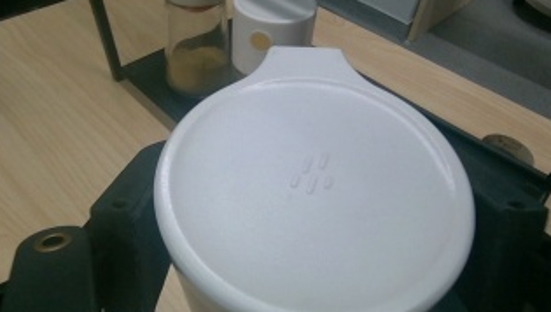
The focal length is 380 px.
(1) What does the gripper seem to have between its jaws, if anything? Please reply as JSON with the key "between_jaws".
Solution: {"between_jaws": "white round lidded container"}
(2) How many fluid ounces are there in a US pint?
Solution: 16 fluid ounces
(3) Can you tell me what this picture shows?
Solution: A white round container with small raised marks on its lid sits between dark gripper jaws, with a clear jar and another white container behind it on a dark rack over a light wood surface.
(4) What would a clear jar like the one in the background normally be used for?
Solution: Storing small or loose contents
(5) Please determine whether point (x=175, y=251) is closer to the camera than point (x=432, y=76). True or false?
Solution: true
